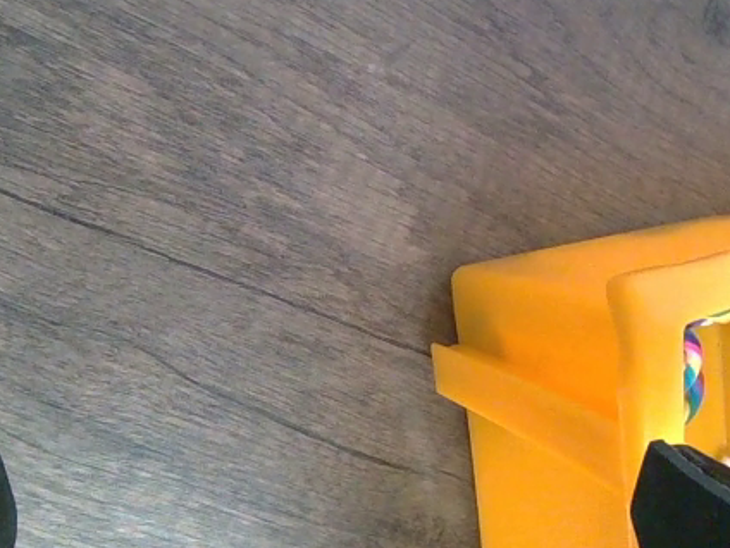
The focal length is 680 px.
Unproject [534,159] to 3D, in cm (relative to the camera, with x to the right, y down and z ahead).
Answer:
(5.0, -3.4, 20.2)

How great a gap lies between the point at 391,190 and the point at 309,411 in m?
0.064

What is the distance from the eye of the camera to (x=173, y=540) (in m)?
0.171

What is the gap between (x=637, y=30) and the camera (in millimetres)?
213

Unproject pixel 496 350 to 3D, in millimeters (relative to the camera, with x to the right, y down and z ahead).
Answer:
(33, 19, 174)

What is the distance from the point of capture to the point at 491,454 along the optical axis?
7.42 inches

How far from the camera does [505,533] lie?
0.620ft

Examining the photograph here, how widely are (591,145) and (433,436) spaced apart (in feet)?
0.329

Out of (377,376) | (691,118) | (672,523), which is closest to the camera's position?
(672,523)

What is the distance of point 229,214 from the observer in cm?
16.8

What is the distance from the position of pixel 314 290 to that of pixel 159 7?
8.0 centimetres

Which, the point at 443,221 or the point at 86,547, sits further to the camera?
the point at 443,221

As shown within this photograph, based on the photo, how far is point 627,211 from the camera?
0.716ft

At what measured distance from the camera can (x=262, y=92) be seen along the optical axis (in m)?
0.168

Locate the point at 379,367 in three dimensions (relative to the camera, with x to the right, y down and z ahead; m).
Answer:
(0.004, 0.026, 0.189)

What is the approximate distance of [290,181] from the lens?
173 millimetres

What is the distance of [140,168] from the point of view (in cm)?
15.8

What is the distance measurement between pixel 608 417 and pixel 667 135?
12.6 centimetres

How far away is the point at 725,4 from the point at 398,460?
0.600 feet

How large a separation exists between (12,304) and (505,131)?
139 millimetres

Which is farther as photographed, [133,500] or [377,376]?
[377,376]

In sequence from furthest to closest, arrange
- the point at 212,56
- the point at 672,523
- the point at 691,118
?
1. the point at 691,118
2. the point at 212,56
3. the point at 672,523

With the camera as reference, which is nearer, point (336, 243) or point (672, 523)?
point (672, 523)
